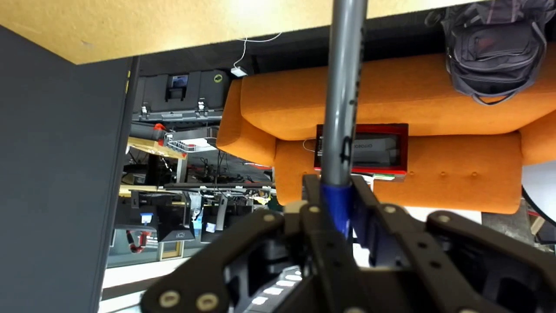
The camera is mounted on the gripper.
<question>Along the viewing direction, how far away is point x=427, y=190? Answer in meters.</question>
<answer>Approx. 2.05 m</answer>
<question>Along the viewing direction, how far away is point x=156, y=161? Answer in meters.</question>
<answer>Approx. 3.76 m</answer>
<question>Along the viewing direction, how far away is point x=85, y=156? Answer in meters.</question>
<answer>Approx. 0.61 m</answer>
<question>Along the viewing direction, how far away is point x=135, y=238? Answer in meters.</question>
<answer>Approx. 6.03 m</answer>
<question>Along the viewing direction, how far away is point x=475, y=73? Answer in meters.</question>
<answer>Approx. 1.32 m</answer>
<question>Along the viewing direction, how far away is point x=86, y=42? Answer in meters.</question>
<answer>Approx. 0.50 m</answer>
<question>For this image, determine the depth of point x=460, y=186. Answer in meters.</question>
<answer>Approx. 1.98 m</answer>
<question>What is the distance between point x=460, y=186 and point x=475, y=73, measured point to point? Answer in meters.</question>
<answer>Approx. 0.90 m</answer>
